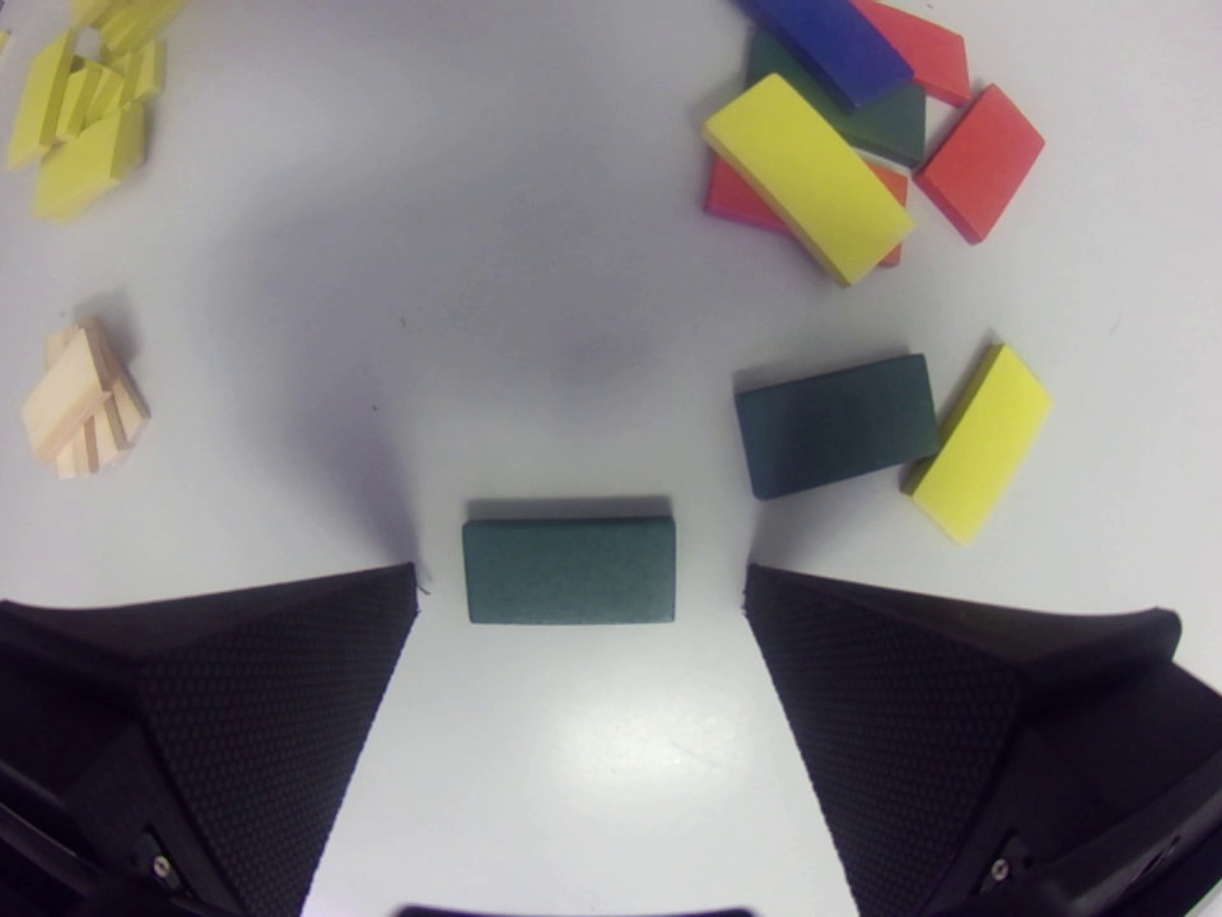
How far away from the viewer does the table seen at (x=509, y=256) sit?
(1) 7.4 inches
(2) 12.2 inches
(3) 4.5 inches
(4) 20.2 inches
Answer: (3) 4.5 inches
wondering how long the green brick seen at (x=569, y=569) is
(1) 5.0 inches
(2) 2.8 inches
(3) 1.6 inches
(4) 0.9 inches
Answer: (3) 1.6 inches
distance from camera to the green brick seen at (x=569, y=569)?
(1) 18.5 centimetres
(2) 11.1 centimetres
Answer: (2) 11.1 centimetres
